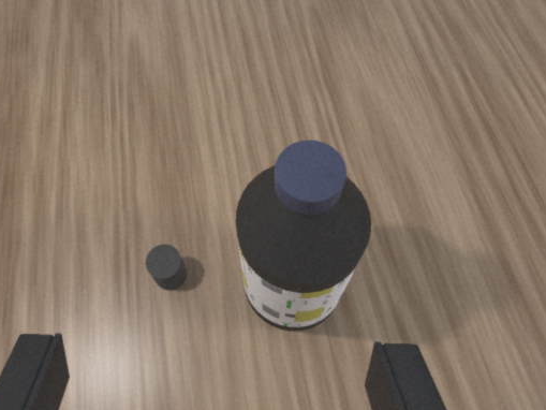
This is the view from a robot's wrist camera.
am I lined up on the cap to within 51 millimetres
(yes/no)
No.
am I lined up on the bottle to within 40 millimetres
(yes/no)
No.
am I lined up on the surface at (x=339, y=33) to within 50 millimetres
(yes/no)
No.
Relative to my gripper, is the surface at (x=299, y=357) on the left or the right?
Right, no doubt.
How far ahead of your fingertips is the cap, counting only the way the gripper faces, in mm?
Approx. 186 millimetres.
